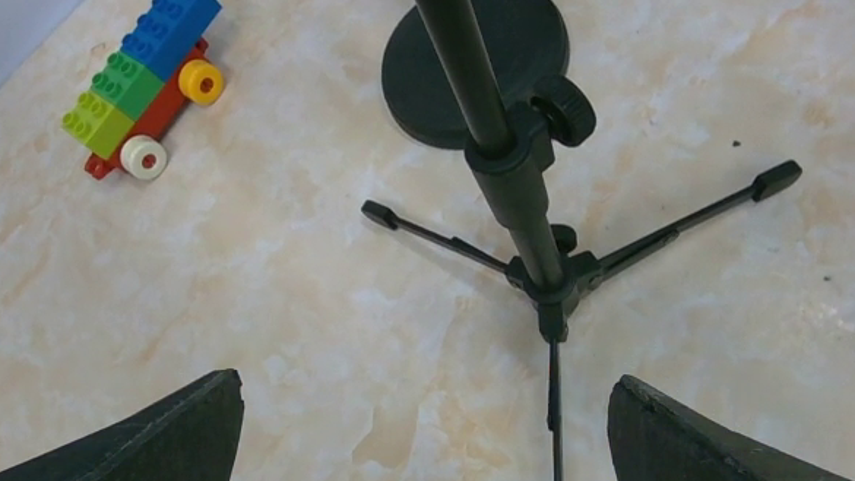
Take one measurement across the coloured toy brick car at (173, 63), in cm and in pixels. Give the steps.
Physical size ≈ 14.3 cm
Edges: (90, 172), (219, 4)
Size in pixels = √((219 − 90)² + (172 − 4)²) = 212 px
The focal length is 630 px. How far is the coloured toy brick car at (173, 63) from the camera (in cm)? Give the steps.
Distance = focal length × physical size / size in pixels = 630 × 14.3 / 212 = 42.5 cm
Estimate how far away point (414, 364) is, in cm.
33.0
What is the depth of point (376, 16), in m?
0.409
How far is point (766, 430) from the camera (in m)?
0.268
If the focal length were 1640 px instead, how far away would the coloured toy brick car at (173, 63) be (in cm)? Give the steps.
Distance = focal length × physical size / size in pixels = 1640 × 14.3 / 212 = 110.6 cm
